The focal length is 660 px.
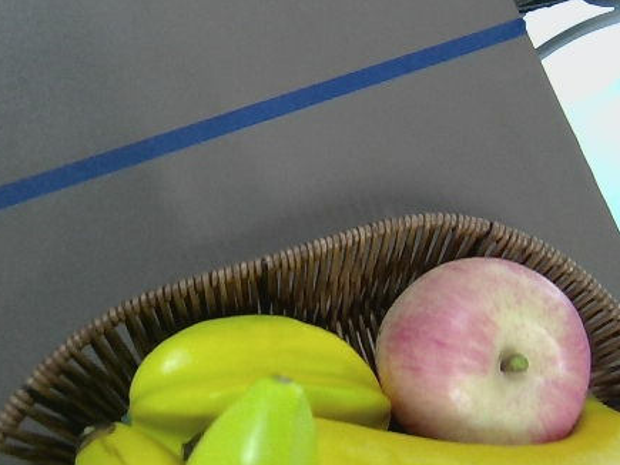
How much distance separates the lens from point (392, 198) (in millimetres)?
339

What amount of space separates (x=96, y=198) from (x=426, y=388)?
0.17 m

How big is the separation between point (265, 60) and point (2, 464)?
0.22 m

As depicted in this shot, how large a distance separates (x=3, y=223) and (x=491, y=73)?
26.3cm

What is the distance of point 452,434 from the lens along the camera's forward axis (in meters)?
0.25

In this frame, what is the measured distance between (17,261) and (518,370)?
213mm

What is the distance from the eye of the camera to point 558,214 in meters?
0.36

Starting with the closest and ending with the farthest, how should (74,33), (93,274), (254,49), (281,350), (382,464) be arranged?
(382,464) < (281,350) < (93,274) < (74,33) < (254,49)

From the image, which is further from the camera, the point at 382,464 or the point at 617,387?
the point at 617,387

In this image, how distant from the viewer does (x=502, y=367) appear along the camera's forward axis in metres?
0.25

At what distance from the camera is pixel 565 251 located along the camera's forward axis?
35.9 centimetres

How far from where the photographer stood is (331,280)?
0.29m

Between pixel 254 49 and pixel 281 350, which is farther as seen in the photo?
pixel 254 49

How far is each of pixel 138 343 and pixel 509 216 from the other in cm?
20.4

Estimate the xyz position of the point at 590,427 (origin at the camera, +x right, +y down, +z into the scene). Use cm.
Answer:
(10.8, 7.5, 26.0)

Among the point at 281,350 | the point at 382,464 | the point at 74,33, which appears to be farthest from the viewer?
the point at 74,33

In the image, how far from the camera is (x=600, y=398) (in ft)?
1.05

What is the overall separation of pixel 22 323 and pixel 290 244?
128mm

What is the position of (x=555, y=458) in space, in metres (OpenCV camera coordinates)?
(0.084, 0.078, 0.232)

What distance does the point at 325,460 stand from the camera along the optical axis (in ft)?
0.68

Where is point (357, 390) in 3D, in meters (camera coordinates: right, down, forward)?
(0.017, 0.059, 0.246)

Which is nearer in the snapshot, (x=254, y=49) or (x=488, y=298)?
(x=488, y=298)

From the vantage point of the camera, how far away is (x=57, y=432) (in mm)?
253
